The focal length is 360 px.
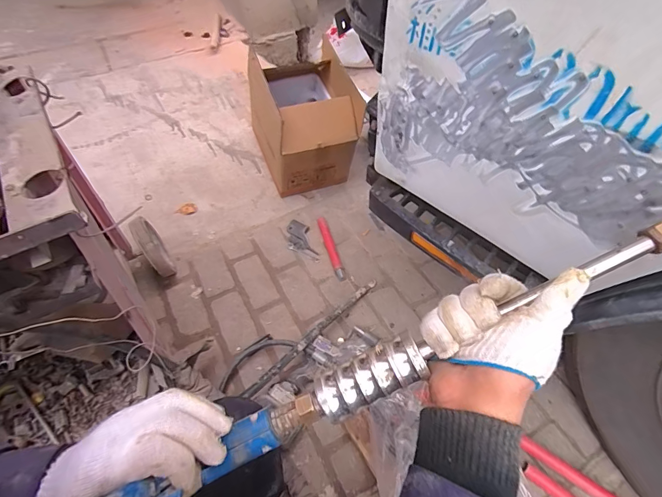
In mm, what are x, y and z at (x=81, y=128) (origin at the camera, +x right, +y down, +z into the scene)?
(-941, -451, 1362)

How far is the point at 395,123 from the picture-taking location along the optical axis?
0.54 metres

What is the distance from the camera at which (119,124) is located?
1.37 m

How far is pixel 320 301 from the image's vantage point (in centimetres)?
103.2

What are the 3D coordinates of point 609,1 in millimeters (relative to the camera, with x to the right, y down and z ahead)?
(225, -199, 292)

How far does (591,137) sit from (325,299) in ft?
2.54

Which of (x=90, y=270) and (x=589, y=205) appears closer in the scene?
(x=589, y=205)

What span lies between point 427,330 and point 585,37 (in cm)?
29.0

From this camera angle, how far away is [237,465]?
32.6 centimetres

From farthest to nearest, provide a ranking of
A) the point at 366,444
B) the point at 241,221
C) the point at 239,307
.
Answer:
the point at 241,221 > the point at 239,307 > the point at 366,444

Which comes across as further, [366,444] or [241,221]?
[241,221]

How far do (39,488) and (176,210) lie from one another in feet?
3.32

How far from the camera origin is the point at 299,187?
124.4 cm

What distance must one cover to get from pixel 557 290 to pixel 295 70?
1.21m

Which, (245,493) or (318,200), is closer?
(245,493)

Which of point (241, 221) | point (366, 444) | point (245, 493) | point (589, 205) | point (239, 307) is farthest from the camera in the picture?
point (241, 221)

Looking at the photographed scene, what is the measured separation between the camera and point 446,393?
29.8 cm

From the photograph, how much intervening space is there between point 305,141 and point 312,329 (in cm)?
55.5

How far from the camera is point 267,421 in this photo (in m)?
0.33

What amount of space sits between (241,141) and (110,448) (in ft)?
4.09

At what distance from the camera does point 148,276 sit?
110.9 cm

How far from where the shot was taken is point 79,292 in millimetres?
574

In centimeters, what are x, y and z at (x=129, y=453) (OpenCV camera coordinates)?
(-15.4, 15.6, 27.5)
